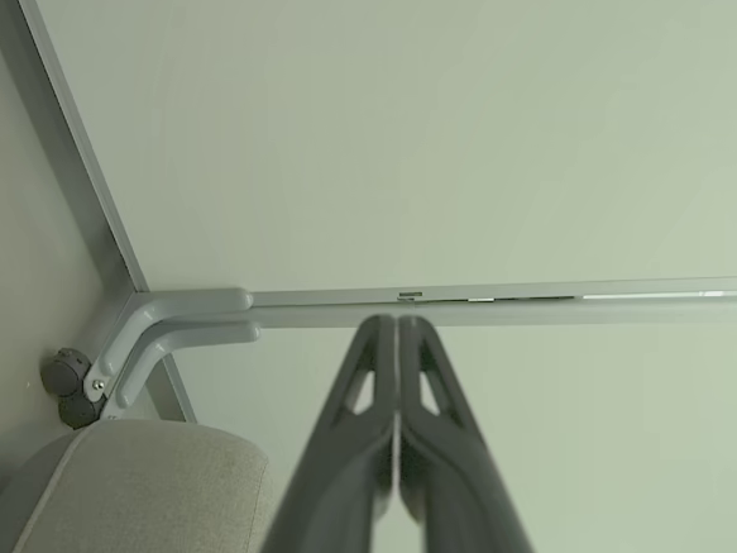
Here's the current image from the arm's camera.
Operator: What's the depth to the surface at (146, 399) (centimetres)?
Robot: Close to 100.8 centimetres.
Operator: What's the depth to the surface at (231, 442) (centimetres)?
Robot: Close to 70.8 centimetres.
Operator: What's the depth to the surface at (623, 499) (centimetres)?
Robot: Close to 120.7 centimetres.
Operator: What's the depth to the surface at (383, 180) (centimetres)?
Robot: Close to 82.2 centimetres.
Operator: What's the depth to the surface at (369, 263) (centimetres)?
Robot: Close to 90.6 centimetres.
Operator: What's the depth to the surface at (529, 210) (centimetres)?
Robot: Close to 83.5 centimetres.
